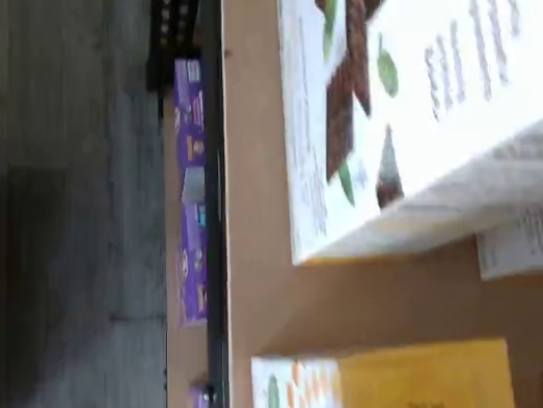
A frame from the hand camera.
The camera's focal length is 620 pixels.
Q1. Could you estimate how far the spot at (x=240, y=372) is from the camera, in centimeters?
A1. About 27.0 centimeters from the camera.

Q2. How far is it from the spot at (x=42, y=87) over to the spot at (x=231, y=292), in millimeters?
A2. That's roughly 864 millimeters.

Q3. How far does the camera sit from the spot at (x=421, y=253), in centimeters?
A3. Roughly 29.7 centimeters from the viewpoint.

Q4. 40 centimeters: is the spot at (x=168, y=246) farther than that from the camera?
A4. Yes

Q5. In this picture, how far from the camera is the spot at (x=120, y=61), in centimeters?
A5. Maybe 107.4 centimeters.

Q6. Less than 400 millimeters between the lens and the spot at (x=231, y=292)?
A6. Yes

